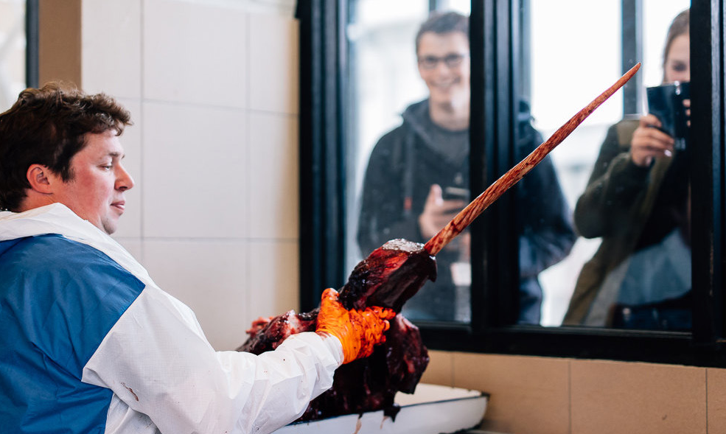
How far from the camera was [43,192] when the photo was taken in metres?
1.65

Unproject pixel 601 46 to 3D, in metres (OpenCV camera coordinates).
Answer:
(0.65, -0.46, 2.44)

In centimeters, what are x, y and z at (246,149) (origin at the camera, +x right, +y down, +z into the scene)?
(-37, -21, 285)

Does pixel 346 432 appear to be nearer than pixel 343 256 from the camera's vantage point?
Yes

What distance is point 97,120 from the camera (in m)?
1.68

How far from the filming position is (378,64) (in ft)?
9.66

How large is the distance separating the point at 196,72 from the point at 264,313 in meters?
0.80

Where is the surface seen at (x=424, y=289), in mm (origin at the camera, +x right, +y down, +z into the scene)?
(190, 227, 2761)

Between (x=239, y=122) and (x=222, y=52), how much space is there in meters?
0.22

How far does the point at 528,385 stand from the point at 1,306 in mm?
1351

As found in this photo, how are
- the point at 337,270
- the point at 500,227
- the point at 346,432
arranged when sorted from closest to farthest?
the point at 346,432 < the point at 500,227 < the point at 337,270

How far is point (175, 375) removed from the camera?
4.71ft

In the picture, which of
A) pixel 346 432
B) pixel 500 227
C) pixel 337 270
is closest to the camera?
pixel 346 432

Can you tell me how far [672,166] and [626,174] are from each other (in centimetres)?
13

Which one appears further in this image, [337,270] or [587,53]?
[337,270]

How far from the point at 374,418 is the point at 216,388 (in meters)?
0.65

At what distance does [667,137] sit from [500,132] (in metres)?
0.44

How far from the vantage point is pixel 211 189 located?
2737 mm

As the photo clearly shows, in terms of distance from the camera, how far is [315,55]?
298 cm

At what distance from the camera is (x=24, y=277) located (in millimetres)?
1475

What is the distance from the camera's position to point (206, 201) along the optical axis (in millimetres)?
2722

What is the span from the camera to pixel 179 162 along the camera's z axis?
8.69ft

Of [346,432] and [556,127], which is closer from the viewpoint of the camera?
[346,432]
